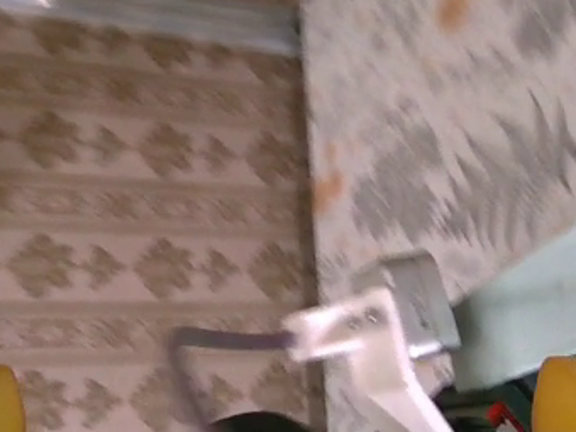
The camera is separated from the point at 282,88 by 881 mm.
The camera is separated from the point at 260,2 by 842 mm.
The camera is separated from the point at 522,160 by 468 mm.
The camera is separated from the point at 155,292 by 757 mm.
